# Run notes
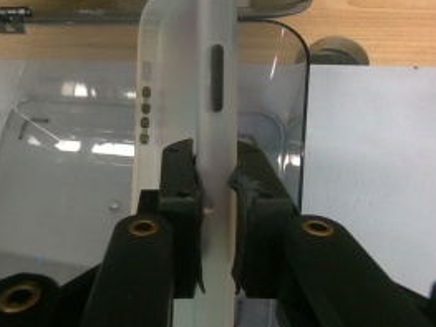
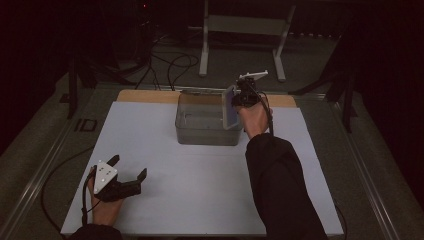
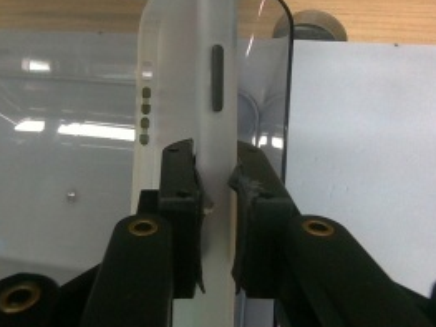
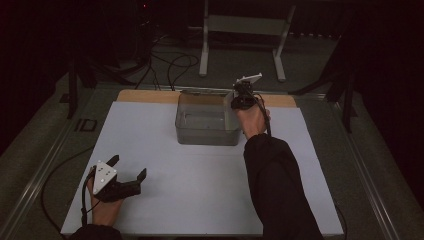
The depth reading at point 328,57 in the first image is 11.6 inches.
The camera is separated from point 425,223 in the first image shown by 9.3 inches.
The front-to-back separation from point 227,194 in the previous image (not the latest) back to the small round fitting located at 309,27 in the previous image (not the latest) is 7.1 inches.
